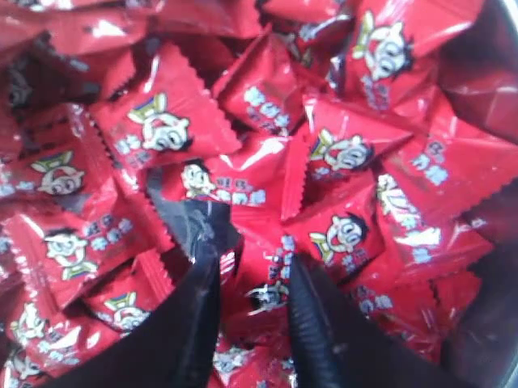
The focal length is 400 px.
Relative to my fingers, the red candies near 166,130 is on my left.
